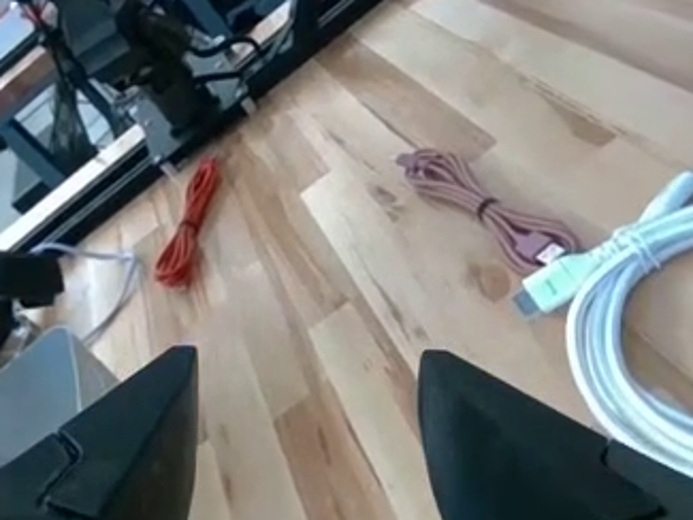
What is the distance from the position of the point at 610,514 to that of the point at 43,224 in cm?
82.7

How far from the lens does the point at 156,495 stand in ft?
0.251

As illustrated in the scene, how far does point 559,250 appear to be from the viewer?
384 mm

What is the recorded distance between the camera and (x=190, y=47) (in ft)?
2.364

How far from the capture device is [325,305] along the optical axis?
0.471 m

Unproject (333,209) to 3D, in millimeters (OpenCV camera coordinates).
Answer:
(-12, -39, 539)

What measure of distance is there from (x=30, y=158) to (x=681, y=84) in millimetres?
1704

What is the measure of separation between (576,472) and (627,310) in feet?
1.005

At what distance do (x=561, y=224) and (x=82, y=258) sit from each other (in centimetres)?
51.2

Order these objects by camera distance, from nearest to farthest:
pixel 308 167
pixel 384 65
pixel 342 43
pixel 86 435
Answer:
pixel 86 435 → pixel 308 167 → pixel 384 65 → pixel 342 43

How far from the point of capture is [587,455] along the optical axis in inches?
2.95

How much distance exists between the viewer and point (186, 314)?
552 millimetres

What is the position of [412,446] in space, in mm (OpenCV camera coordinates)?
(33, 97, 365)

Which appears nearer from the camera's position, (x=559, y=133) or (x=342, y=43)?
(x=559, y=133)

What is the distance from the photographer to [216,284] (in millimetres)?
557

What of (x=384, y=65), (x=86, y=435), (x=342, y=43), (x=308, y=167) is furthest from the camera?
(x=342, y=43)

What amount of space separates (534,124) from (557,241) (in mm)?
121

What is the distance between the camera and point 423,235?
466 millimetres

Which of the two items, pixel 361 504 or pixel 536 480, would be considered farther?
pixel 361 504

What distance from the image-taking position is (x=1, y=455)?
1.588ft

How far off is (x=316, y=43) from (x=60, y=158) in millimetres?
1372

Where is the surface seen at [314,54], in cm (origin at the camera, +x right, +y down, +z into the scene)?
(-3.6, -21.9, 74.2)
